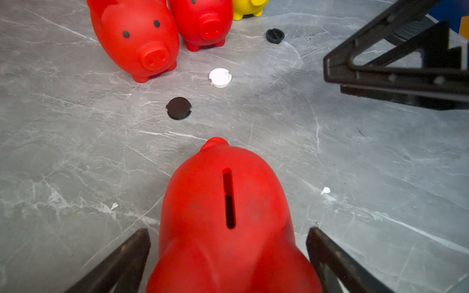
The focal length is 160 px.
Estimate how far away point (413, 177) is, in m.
0.213
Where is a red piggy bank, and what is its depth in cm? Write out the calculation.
Pixel: (135, 29)
Edge pixels: (101, 44), (176, 26)
Apparent span = √((176 - 101)² + (44 - 26)²) = 77 px
Physical span ≈ 9.3 cm
Depth = focal length · physical span / apparent span = 160 · 9.3 / 77 = 19.3 cm
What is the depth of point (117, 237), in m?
0.172
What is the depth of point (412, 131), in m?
0.244
